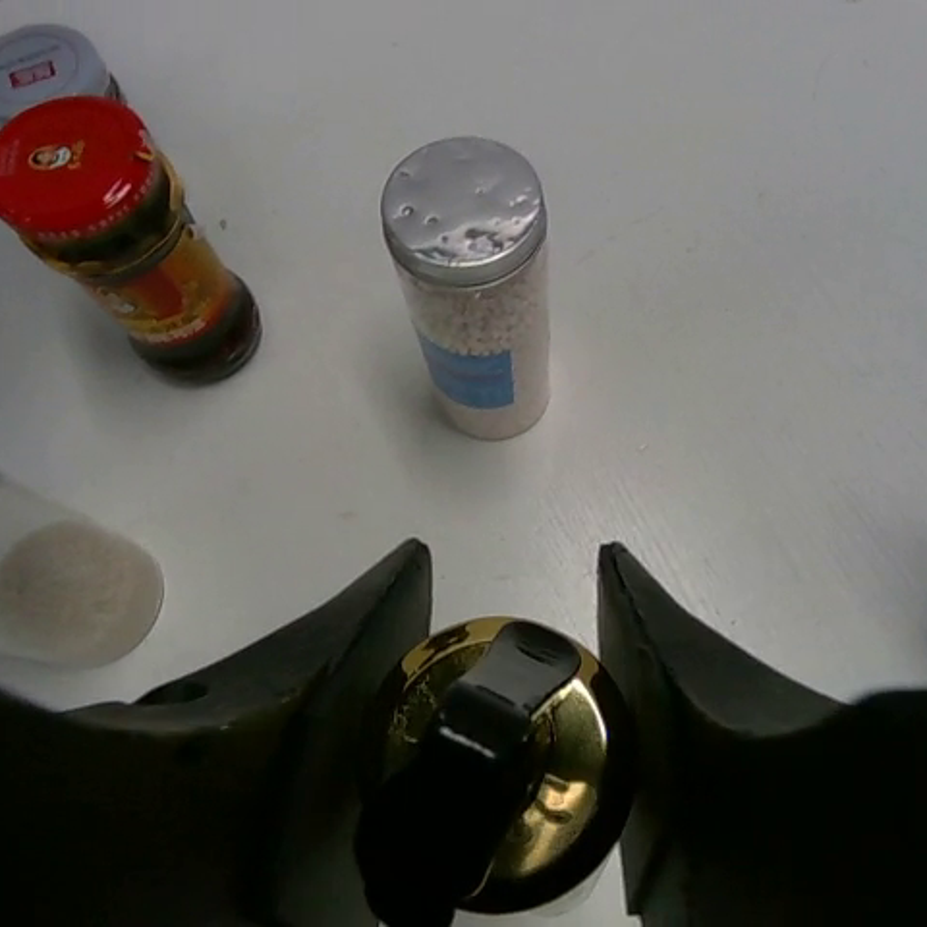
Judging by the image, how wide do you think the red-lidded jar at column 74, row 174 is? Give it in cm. About 5.7 centimeters across.
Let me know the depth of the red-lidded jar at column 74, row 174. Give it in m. Estimated at 0.284 meters.
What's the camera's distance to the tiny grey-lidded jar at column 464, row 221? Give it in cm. Roughly 25.8 centimeters from the viewpoint.
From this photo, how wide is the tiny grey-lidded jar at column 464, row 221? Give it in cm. 5.3 centimeters
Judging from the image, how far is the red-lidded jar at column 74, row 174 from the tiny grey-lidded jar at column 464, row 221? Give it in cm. They're about 15.6 centimeters apart.
